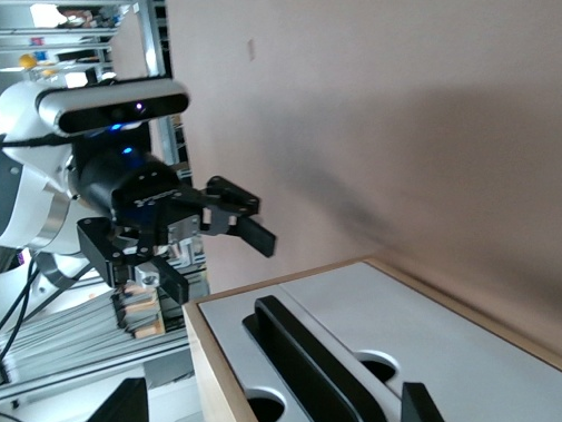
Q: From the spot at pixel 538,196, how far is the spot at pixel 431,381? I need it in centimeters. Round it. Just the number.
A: 14
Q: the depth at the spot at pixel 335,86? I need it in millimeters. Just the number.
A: 480
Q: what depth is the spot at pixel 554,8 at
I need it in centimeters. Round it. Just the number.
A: 24
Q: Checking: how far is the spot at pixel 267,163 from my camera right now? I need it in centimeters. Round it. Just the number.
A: 73
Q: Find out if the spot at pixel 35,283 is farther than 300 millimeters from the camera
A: yes
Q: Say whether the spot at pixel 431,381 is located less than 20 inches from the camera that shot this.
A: yes
